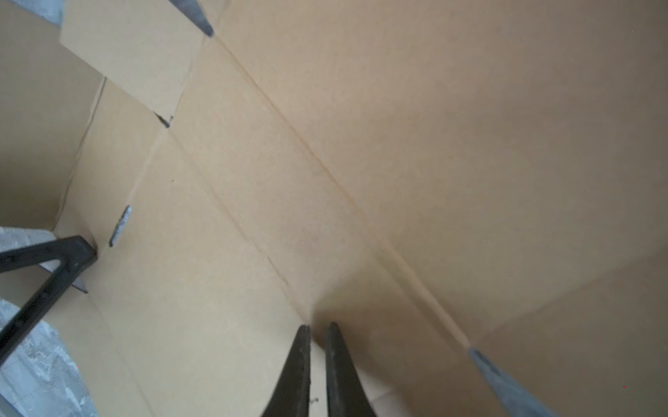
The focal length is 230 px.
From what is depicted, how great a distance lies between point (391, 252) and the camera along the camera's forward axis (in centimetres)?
8.4

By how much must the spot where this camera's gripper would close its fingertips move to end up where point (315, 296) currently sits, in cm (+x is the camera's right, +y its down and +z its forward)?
(0.0, -1.3, 0.4)

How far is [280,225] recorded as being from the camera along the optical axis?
0.100m

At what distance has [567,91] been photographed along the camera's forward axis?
0.061 metres

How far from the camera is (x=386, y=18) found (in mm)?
75

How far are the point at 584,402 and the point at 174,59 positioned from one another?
0.614 feet

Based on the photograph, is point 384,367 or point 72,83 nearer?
point 384,367

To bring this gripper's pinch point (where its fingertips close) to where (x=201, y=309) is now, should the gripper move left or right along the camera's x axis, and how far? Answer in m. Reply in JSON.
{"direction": "left", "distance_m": 0.060}

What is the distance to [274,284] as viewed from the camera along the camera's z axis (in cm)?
10.5

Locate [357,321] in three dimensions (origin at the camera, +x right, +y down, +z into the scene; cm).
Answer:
(1.6, 4.4, 9.3)

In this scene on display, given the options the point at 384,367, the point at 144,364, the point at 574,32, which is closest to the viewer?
the point at 574,32

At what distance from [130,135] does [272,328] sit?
0.410 feet

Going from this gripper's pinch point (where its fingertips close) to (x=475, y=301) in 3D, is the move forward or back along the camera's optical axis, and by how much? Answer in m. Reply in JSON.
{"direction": "back", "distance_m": 0.021}

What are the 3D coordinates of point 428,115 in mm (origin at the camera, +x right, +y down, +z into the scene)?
(35, -26, 74)

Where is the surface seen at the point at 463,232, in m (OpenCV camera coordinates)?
(0.047, 0.009, 0.074)

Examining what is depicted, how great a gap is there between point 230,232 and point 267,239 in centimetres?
2.0

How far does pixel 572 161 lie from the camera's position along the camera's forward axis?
63mm

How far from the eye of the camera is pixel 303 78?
0.088 meters

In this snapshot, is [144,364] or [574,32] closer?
[574,32]

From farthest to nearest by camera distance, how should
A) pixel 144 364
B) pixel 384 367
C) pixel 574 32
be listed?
pixel 144 364
pixel 384 367
pixel 574 32

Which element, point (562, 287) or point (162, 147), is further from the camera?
point (162, 147)

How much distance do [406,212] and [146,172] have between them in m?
0.135

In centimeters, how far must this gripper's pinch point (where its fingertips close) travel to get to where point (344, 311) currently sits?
1.5

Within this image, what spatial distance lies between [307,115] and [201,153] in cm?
5.7

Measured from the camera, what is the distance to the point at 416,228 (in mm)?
80

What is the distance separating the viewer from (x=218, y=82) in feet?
0.335
